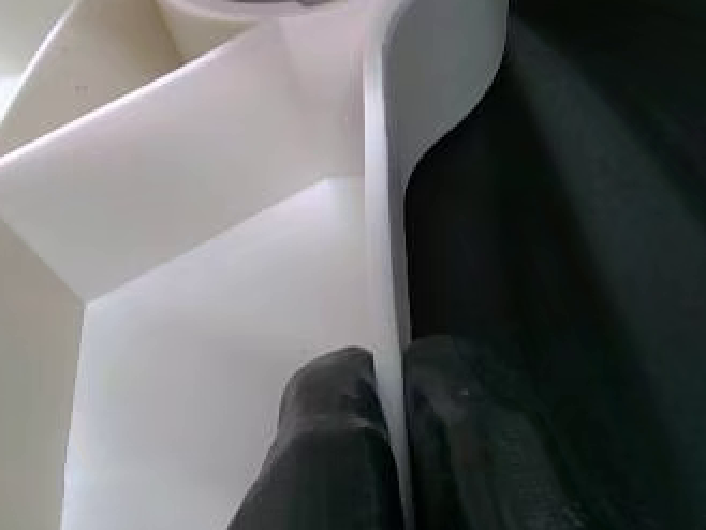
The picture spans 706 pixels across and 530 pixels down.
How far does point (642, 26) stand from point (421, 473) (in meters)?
0.105

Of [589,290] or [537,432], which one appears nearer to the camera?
[537,432]

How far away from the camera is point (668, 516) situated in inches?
4.17

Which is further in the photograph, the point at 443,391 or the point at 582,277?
the point at 582,277

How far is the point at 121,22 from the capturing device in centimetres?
15.6

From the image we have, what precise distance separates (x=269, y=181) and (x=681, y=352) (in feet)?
0.233

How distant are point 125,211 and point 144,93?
0.072ft

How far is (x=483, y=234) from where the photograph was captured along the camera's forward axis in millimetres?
132

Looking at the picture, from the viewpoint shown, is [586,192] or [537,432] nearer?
[537,432]

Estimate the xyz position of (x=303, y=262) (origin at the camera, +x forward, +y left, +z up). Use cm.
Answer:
(14.5, 0.8, 0.0)

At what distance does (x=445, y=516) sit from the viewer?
6.5 centimetres

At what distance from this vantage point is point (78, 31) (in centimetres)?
15.3

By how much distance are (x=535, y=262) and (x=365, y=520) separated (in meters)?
0.075

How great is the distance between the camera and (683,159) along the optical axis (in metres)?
0.133

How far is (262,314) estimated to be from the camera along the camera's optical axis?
14.1 centimetres

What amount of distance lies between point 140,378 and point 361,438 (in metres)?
0.082

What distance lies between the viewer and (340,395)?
0.243ft

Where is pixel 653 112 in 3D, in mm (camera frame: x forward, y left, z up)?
(138, -47, 24)

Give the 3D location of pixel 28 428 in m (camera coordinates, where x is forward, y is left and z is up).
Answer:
(0.129, 0.050, -0.025)

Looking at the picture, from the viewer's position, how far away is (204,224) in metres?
0.149

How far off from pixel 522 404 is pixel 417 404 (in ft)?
0.051
